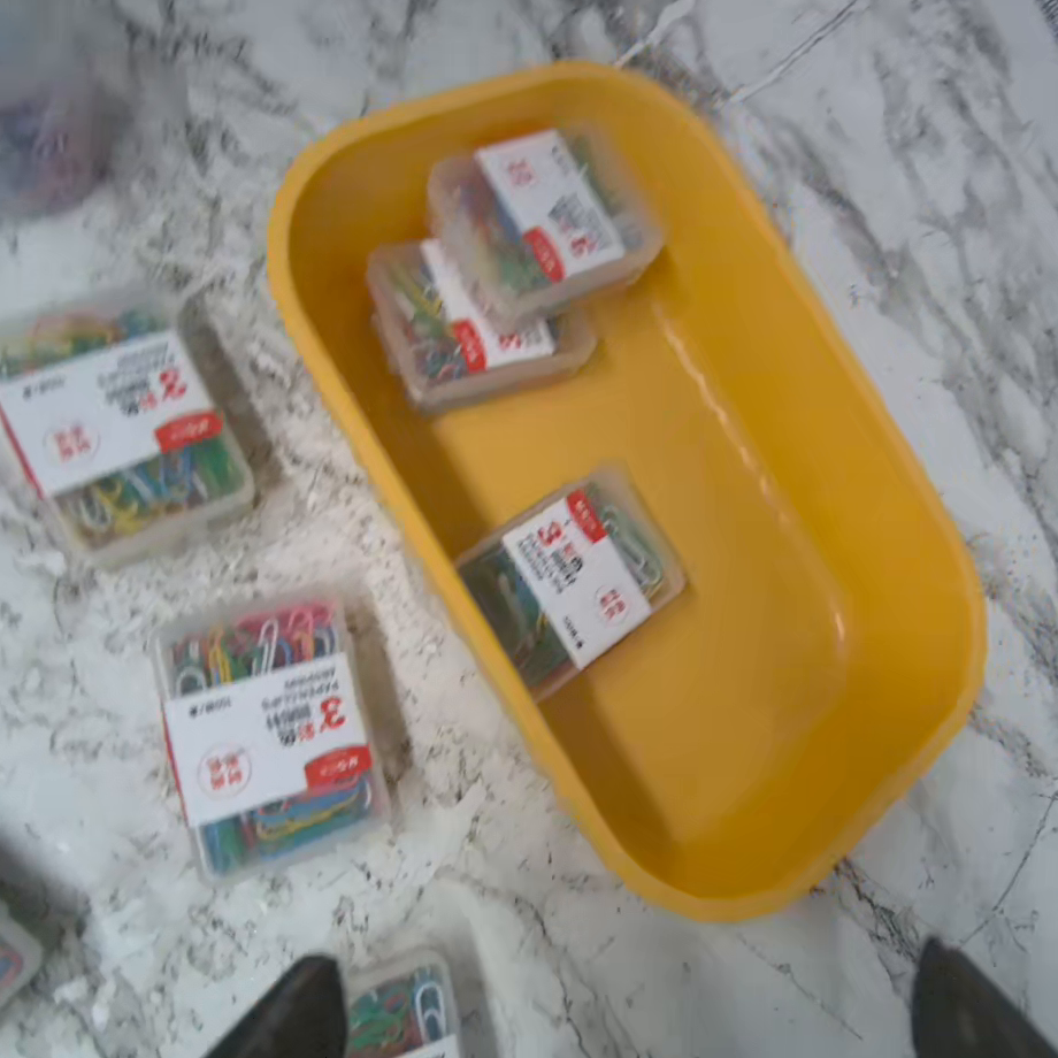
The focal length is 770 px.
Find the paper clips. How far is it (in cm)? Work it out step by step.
Position in the image: (568, 577)
Edges: (527, 511), (615, 645)
Span in pixels = sqrt((615 - 527)^2 + (645 - 511)^2) = 160 px
Physical span ≈ 5.0 cm
Distance from the camera = focal length * physical span / span in pixels = 770 * 5.0 / 160 = 24.1 cm
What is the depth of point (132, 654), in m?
0.229
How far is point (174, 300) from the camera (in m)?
0.255
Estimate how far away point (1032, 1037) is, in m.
0.079
